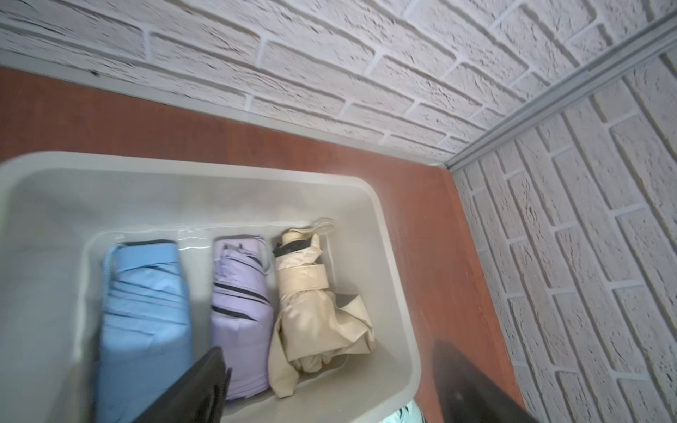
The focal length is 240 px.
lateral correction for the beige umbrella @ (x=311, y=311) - left
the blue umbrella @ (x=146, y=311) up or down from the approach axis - down
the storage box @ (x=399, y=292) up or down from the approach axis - down
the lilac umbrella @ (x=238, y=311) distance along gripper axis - 13 cm
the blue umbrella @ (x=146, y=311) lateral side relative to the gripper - left
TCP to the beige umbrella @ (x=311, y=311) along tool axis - 14 cm
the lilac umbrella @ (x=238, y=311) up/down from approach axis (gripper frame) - down 12 cm
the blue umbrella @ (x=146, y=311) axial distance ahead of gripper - 10 cm
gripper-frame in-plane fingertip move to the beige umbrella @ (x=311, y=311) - left 2 cm, down 13 cm
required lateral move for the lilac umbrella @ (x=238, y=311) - left
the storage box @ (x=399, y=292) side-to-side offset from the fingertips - right 7 cm
